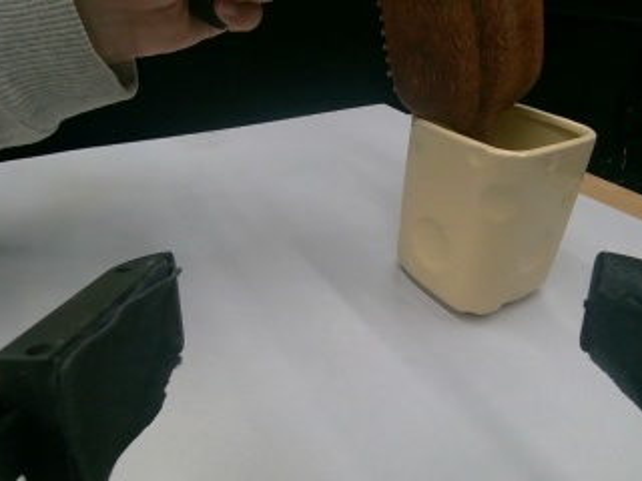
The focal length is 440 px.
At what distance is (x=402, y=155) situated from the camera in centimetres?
48.2

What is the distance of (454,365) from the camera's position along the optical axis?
235mm

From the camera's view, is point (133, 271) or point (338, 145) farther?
point (338, 145)

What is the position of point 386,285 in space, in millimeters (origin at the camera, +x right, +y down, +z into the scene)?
(44, 31, 293)

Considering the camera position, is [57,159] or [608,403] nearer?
[608,403]

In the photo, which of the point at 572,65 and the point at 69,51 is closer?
the point at 69,51

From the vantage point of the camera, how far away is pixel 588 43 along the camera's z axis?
1.371m

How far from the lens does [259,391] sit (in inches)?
8.80

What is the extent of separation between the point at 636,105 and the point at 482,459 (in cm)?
177.6

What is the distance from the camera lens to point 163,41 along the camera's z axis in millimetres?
264

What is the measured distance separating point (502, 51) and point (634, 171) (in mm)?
1786

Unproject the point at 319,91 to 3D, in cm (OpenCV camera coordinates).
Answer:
(-0.1, -28.4, 82.9)

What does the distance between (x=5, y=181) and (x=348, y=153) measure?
0.332 metres

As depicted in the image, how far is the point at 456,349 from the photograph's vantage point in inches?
9.64

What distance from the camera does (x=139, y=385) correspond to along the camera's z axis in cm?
7.6

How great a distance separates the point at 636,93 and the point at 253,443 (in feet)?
5.883

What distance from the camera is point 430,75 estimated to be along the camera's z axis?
23.0 centimetres

